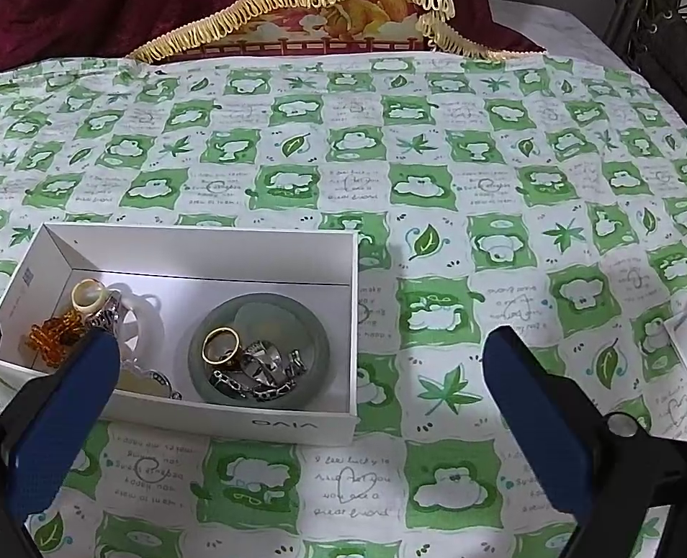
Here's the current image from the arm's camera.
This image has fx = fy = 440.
Q: Need to know if the surface at 341,546 is further from the camera than the surface at 639,253. Answer yes or no.
A: no
Q: For this image, determine the depth of the surface at 196,181. [cm]
A: 29.2
Q: Which is further off, the surface at 330,21 or the surface at 326,114?
A: surface at 330,21
Q: Let me know the depth of the surface at 554,482. [cm]
A: 7.4
Q: Give me the depth of the surface at 168,299. [cm]
A: 23.8
Q: How far does the surface at 168,299 sit from the surface at 639,253? [cm]
A: 30.4
